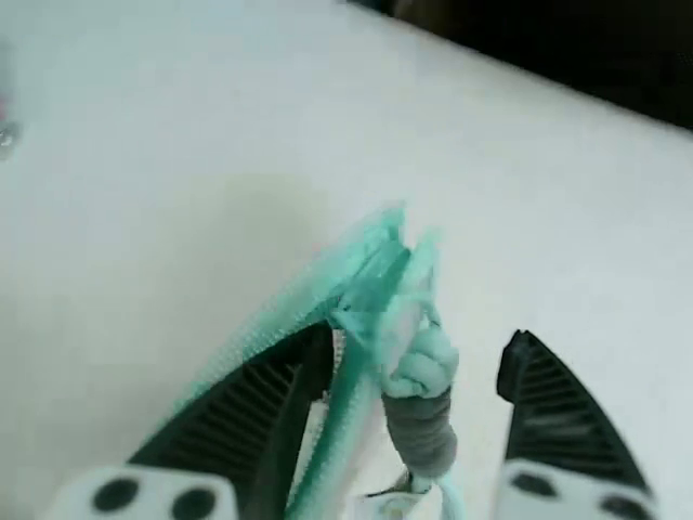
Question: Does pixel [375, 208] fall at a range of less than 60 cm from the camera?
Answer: yes

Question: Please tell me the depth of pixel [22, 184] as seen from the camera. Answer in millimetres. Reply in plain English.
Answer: The camera sees pixel [22, 184] at a depth of 367 mm.

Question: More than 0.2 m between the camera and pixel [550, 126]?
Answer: yes

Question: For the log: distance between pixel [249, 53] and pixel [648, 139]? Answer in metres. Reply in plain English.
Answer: Measured in 3D, the distance from pixel [249, 53] to pixel [648, 139] is 0.312 m.

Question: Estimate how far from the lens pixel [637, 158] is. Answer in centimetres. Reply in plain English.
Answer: Seen from the camera, pixel [637, 158] lies at a depth of 35.4 cm.

